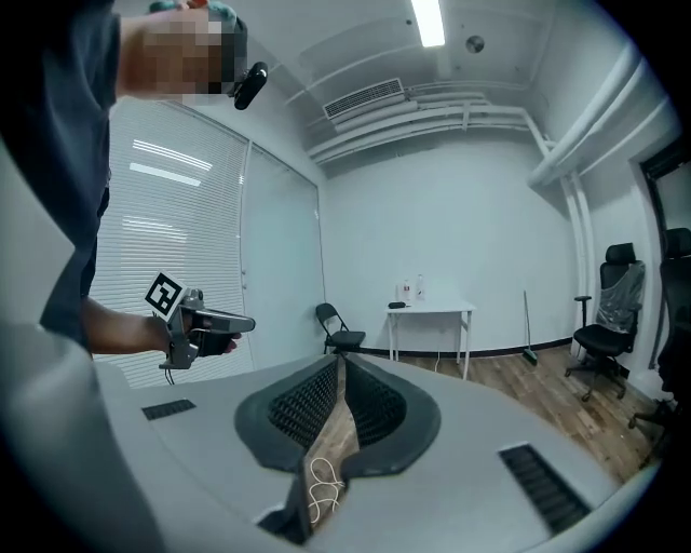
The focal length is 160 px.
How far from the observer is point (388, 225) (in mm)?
2013

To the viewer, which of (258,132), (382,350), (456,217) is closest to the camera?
(258,132)

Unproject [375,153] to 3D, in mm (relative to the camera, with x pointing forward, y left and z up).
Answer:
(2063, -458, 1741)

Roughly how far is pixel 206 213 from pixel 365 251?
1.76m

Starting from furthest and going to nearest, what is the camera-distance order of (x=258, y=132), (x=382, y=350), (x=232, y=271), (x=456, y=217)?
(x=382, y=350), (x=456, y=217), (x=258, y=132), (x=232, y=271)

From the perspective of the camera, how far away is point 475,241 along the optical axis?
1.56 meters

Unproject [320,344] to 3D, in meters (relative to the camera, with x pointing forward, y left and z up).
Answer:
(1.948, 0.300, -0.899)

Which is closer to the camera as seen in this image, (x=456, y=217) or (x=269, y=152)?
(x=269, y=152)

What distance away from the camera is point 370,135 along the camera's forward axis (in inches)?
66.76

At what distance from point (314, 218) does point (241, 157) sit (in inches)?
44.38

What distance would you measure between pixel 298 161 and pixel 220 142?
1.04m

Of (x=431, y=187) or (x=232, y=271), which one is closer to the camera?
(x=232, y=271)

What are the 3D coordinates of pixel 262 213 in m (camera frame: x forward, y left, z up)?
(1.343, 0.733, 0.538)

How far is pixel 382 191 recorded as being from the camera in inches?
80.02

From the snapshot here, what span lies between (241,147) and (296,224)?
0.95 m

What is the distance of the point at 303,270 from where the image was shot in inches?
71.48

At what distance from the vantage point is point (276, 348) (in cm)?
135.8

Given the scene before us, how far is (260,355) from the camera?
1.19 metres

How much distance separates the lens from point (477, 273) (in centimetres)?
155.7

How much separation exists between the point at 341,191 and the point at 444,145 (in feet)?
5.24

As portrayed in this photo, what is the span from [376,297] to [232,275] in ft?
5.36

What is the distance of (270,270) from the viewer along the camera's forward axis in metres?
1.40
